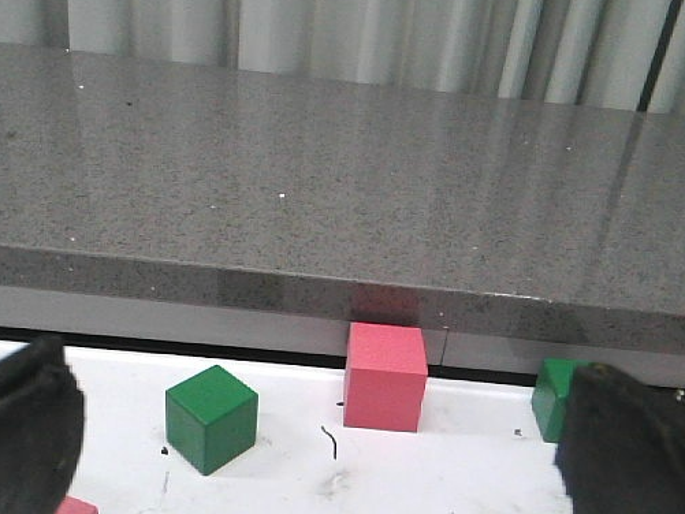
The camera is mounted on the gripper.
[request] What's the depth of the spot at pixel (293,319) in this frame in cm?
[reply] 57.5 cm
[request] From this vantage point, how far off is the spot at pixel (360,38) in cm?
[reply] 107.5 cm
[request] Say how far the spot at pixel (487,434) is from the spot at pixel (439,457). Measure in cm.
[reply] 5.1 cm
